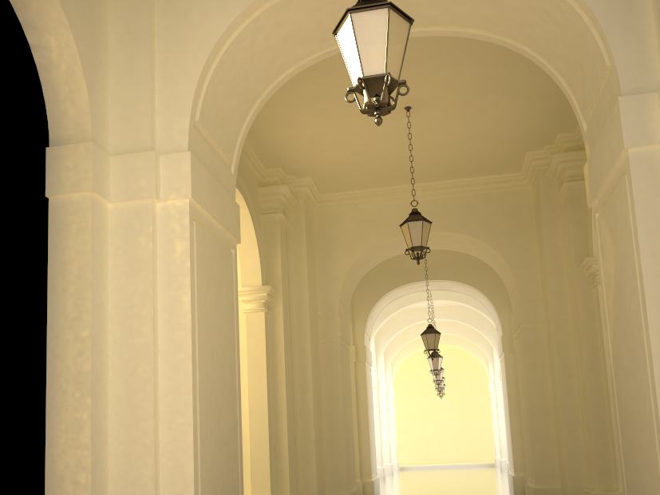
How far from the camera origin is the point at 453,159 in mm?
13512

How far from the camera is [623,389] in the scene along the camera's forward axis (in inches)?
238

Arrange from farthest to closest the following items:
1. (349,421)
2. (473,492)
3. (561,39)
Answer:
(473,492) > (349,421) > (561,39)

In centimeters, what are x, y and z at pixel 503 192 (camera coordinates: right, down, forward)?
(351, -107, 1447)

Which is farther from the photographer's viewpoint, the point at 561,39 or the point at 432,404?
the point at 432,404

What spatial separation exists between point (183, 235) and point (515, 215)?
9625 millimetres

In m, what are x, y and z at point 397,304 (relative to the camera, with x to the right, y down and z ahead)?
(2.33, 1.98, 24.09)

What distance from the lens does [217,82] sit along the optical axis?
682 centimetres

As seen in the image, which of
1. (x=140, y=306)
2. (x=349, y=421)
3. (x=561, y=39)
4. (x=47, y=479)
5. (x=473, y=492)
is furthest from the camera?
(x=473, y=492)

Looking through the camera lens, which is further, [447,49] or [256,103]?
[447,49]

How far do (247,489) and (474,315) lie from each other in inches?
669

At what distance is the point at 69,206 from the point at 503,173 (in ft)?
33.6

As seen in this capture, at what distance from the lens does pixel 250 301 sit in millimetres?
12514

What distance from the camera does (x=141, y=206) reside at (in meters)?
6.12

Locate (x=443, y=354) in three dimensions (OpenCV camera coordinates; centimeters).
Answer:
(653, 618, 4000)

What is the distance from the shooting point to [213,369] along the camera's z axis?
20.7ft

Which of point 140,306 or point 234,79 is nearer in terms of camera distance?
point 140,306

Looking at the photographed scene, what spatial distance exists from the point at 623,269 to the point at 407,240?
16.7ft

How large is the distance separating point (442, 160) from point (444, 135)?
112 cm

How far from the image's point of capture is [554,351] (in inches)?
499

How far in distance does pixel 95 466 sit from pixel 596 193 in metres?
5.01

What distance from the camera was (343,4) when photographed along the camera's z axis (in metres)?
7.12

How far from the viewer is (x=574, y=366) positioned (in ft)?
40.6
